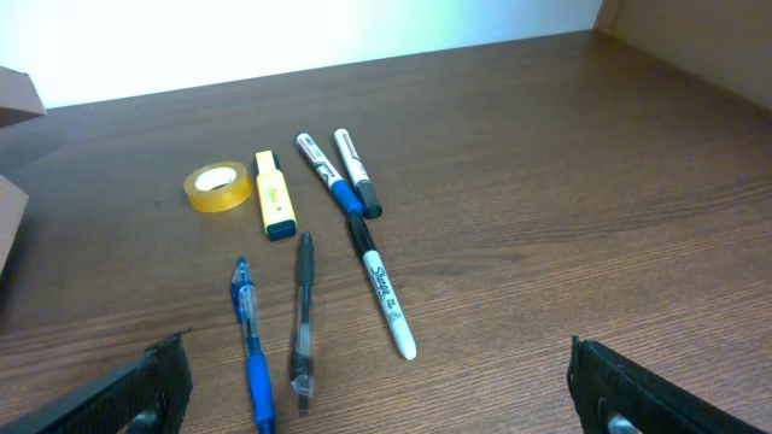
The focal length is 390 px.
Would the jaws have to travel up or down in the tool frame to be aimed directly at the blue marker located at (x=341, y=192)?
To aim directly at the blue marker located at (x=341, y=192), the end effector must shift, in its own frame, down.
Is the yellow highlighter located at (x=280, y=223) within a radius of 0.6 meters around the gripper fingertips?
yes
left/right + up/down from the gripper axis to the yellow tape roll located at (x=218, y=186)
Aligning the claw with the yellow tape roll located at (x=218, y=186) in the gripper's own frame takes 0.154 meters to the left and 0.055 meters down.
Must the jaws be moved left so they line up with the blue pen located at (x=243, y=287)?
yes
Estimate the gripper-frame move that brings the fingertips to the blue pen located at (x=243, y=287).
Using the gripper's own axes, the move from the fingertips to the blue pen located at (x=243, y=287) is 0.100 meters to the left, 0.090 meters down and 0.158 meters forward.
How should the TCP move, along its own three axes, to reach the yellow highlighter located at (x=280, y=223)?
The hand-frame displacement from the fingertips to the yellow highlighter located at (x=280, y=223) is 0.085 meters to the left, 0.067 meters down and 0.215 meters forward.
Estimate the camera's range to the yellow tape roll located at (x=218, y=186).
The camera is 0.364 meters from the yellow tape roll located at (x=218, y=186).
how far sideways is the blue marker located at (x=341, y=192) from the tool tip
From here, 0.037 meters to the left.
